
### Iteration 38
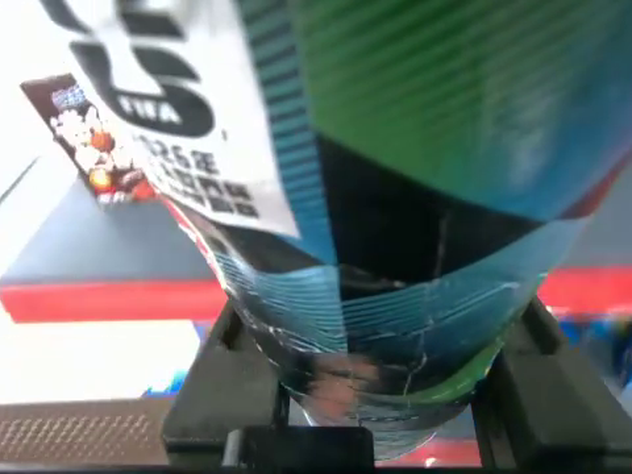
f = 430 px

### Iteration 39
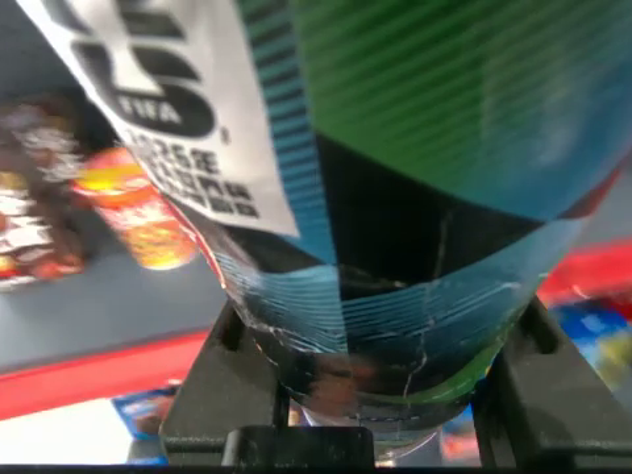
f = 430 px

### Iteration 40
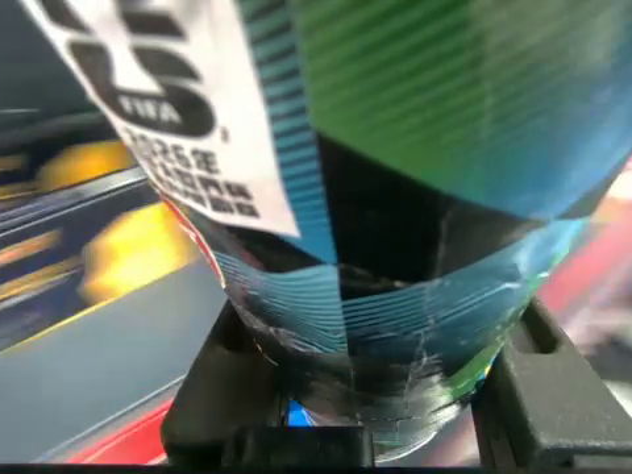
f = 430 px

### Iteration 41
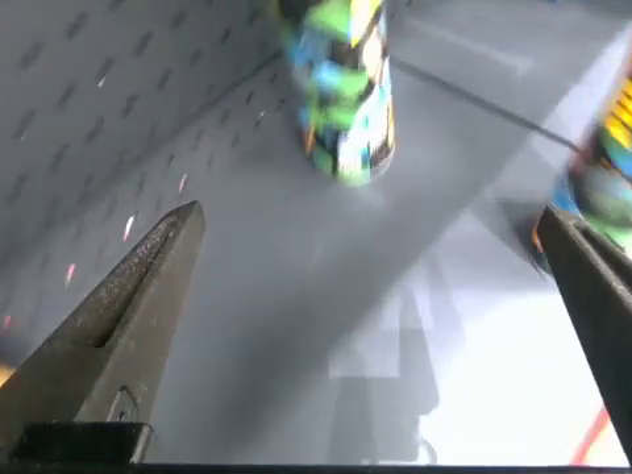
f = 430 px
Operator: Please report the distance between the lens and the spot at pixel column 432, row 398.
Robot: approximately 22.6 centimetres
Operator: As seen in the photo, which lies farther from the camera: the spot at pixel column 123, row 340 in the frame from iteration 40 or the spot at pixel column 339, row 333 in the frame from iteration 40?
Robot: the spot at pixel column 123, row 340 in the frame from iteration 40
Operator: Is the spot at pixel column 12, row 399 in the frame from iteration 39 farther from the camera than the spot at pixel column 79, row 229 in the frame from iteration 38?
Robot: no
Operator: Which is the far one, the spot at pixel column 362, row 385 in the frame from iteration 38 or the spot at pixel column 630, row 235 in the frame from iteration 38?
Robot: the spot at pixel column 630, row 235 in the frame from iteration 38
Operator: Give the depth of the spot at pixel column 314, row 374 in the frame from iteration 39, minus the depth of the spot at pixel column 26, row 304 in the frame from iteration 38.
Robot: -32.0 centimetres
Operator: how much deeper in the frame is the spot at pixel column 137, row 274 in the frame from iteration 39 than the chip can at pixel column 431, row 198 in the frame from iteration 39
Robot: approximately 37.6 centimetres
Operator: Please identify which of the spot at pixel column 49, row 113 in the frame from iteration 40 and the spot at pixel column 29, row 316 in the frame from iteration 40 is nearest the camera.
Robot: the spot at pixel column 29, row 316 in the frame from iteration 40
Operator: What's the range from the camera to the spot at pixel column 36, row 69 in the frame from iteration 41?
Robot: approximately 19.9 centimetres
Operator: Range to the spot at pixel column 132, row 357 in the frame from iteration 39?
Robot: approximately 35.3 centimetres
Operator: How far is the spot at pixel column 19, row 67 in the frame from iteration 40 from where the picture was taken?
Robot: approximately 38.9 centimetres
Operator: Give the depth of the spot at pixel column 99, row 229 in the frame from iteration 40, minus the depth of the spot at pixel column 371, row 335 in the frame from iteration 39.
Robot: 27.8 centimetres
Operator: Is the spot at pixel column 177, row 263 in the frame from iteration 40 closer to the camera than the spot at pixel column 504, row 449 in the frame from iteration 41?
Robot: no
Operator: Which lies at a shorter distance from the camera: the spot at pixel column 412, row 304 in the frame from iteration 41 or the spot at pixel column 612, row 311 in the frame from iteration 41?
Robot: the spot at pixel column 612, row 311 in the frame from iteration 41
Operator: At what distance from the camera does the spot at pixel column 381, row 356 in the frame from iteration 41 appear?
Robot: approximately 24.1 centimetres
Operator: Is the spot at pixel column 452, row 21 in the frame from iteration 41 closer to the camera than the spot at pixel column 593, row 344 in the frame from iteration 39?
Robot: yes
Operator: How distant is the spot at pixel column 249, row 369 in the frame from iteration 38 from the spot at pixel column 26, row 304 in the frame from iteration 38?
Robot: approximately 39.7 centimetres
